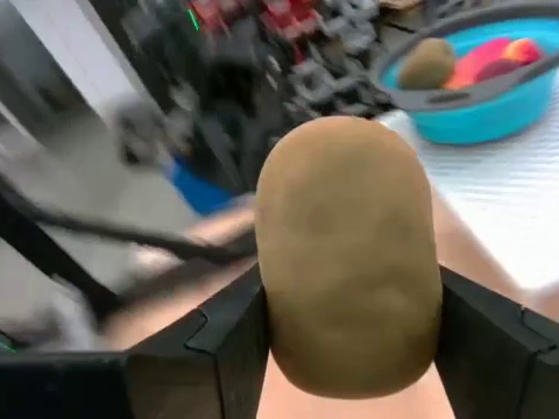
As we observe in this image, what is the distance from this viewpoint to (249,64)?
1.073 ft

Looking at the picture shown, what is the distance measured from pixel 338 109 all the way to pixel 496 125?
6.001 ft

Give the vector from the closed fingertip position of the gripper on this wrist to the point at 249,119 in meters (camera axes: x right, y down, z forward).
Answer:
(-0.044, -0.099, 0.229)

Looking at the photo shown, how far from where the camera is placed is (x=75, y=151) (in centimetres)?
494.6

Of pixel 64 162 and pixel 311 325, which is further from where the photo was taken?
pixel 64 162

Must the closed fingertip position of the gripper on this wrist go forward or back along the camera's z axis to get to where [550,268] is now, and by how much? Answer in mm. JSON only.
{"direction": "forward", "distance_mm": 123}

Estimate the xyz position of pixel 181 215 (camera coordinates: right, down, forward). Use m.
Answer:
(-0.651, 0.043, 2.566)

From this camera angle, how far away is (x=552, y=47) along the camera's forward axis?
1.091 ft

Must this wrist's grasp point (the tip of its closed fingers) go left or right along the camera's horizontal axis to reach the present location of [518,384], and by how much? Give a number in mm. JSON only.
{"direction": "right", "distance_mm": 21}

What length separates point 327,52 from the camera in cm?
209.2

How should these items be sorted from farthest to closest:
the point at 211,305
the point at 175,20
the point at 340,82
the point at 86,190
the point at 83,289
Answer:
the point at 86,190
the point at 340,82
the point at 83,289
the point at 175,20
the point at 211,305

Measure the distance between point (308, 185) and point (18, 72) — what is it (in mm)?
5445

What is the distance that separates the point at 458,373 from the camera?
0.077 meters

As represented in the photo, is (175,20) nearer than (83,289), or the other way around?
(175,20)

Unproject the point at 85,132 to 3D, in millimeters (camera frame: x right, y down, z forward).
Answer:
(-2684, -1077, 5411)

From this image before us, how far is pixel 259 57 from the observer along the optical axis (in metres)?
0.327

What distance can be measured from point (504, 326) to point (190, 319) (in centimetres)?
5.7

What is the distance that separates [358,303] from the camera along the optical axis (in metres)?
0.083

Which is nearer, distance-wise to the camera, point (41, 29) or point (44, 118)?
point (41, 29)

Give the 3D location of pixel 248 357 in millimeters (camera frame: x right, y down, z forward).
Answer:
(-6, 30, 77)

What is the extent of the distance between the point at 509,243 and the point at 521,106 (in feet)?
0.437

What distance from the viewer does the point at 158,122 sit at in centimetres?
31.8

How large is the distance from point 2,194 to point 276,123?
1.295 feet

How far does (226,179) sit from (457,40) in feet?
1.078

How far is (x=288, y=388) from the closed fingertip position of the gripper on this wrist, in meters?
0.350

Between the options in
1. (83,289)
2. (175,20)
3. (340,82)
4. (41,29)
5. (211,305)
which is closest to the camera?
(211,305)

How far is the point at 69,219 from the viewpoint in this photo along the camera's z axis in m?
0.540
